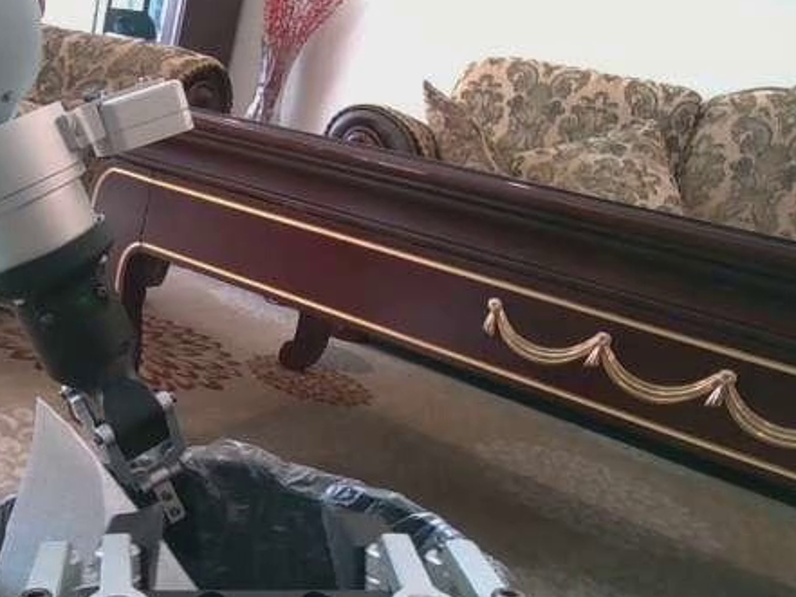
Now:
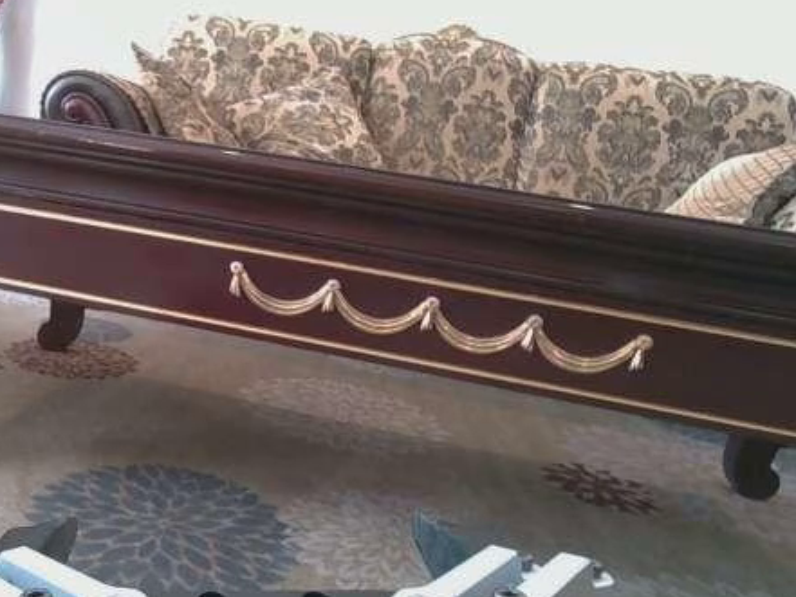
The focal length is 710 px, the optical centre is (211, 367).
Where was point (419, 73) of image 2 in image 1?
[759, 132]
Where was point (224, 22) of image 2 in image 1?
[528, 67]
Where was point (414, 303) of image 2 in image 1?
[702, 374]
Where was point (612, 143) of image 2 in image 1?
out of view
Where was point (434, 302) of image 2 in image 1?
[729, 376]
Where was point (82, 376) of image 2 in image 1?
[314, 398]
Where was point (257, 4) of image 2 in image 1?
[569, 51]
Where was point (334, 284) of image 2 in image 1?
[604, 337]
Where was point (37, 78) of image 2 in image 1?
[327, 111]
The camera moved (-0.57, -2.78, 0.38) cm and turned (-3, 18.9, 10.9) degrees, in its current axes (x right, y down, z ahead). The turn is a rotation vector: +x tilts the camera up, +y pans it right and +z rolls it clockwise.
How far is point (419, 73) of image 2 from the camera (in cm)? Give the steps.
Same point in image 1: (759, 132)
Lens distortion: too large to triangulate
Depth: about 232.4 cm
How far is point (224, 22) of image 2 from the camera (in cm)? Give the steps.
Same point in image 1: (528, 67)
Lens distortion: small
Corrected for the turn = (528, 67) rotated by (3, -18.9, -10.9) degrees = (220, 15)
Parallax in y = 15 - 22 = -7 px, too small to triangulate
Depth: about 243.8 cm
